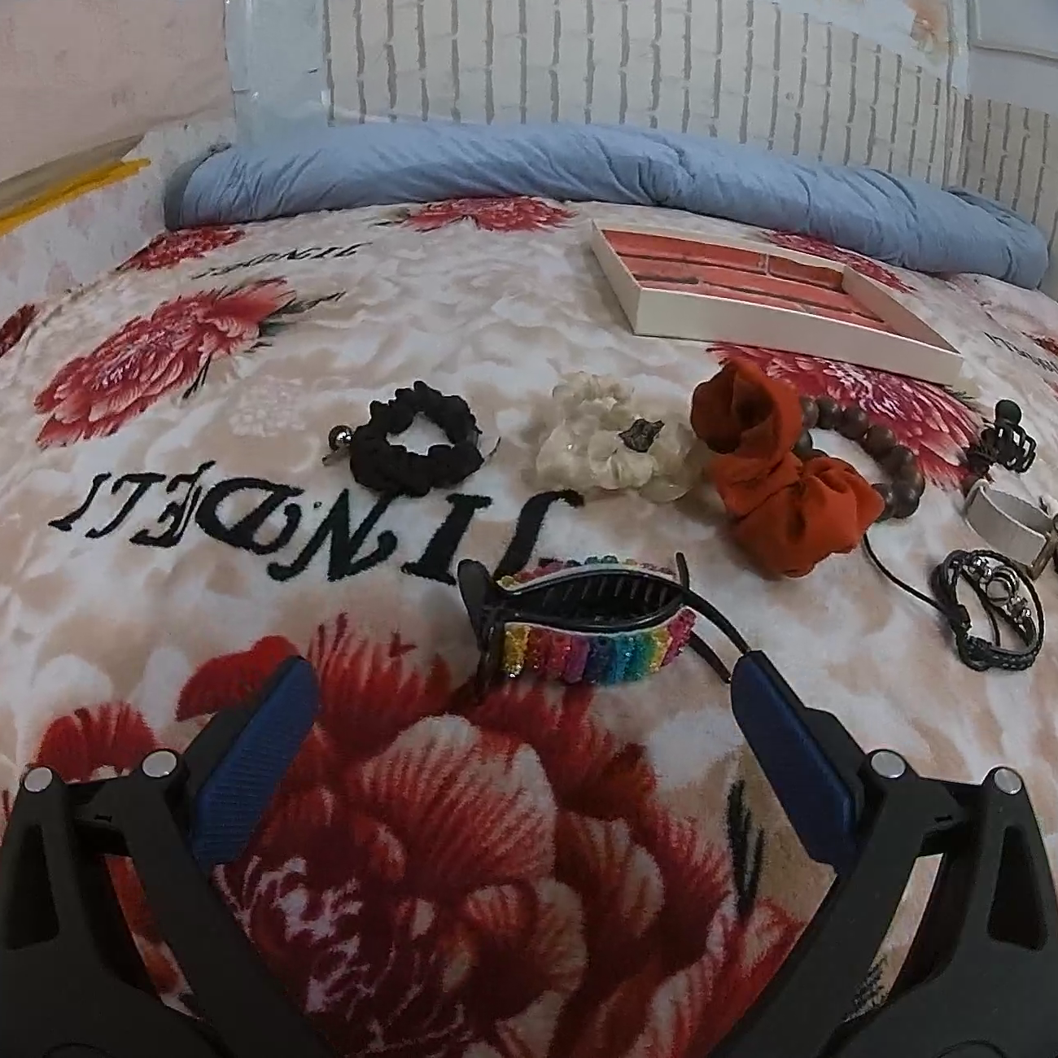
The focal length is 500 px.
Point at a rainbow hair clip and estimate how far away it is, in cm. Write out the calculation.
Pixel: (610, 618)
Endpoints: (600, 558), (604, 685)
Size in the image = √((604 - 600)² + (685 - 558)²) = 127 px
True size ≈ 3.9 cm
Depth = focal length · true size / size in the image = 500 · 3.9 / 127 = 15.4 cm
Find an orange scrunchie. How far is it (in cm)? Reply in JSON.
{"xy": [796, 512], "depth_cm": 15.4}
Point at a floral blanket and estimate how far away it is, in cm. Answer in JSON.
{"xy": [113, 523], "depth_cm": 18.6}
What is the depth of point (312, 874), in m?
0.094
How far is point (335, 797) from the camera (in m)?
0.111
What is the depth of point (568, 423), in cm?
20.5
